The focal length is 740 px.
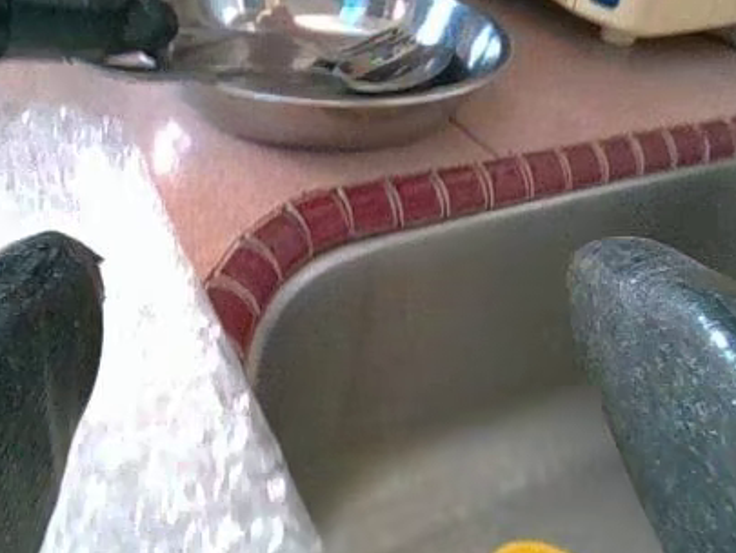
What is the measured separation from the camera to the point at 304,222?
0.805 ft

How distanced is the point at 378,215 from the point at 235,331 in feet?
0.244

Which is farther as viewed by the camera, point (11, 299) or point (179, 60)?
point (179, 60)

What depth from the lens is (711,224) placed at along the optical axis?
13.70 inches

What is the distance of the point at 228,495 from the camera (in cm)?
12.6

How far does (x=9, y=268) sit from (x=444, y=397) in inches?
10.76

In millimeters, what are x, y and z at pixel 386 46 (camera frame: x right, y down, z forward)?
(8, -110, 339)

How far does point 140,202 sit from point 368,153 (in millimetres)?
117

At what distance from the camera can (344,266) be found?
253 mm

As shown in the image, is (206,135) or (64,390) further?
(206,135)

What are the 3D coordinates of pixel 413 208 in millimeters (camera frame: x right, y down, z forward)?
(16, -25, 266)

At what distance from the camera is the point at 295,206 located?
0.248 meters

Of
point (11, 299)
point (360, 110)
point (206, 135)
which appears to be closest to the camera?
point (11, 299)

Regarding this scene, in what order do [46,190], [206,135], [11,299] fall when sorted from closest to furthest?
[11,299] < [46,190] < [206,135]

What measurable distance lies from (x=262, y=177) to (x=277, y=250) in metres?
0.040

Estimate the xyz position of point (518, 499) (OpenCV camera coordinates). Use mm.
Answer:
(69, 103, 349)

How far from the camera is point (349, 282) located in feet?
0.847

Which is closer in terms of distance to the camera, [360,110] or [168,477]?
[168,477]

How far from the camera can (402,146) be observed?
289mm

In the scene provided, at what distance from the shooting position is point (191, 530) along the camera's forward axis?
0.394ft

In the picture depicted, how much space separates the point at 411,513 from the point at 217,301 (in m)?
0.180

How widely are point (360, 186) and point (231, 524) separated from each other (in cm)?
16.0

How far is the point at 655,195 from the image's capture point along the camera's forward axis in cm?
32.2
